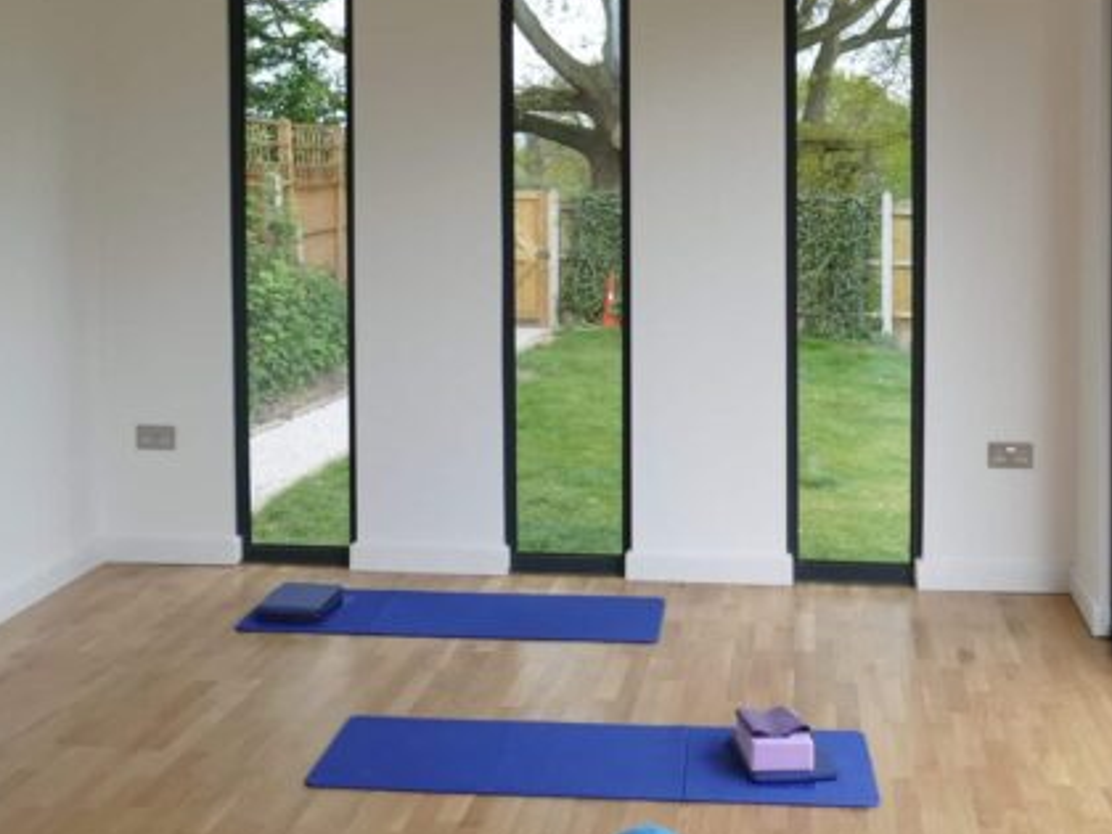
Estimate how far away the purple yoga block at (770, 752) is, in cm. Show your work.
Opposite edges: (736, 751), (817, 756)
True size ≈ 19.4 cm
Size in pixels = √((817 - 736)² + (756 - 751)²) = 81 px
Focal length ≈ 1590 px
Distance from the camera = focal length · true size / size in pixels = 1590 · 19.4 / 81 = 380.8 cm
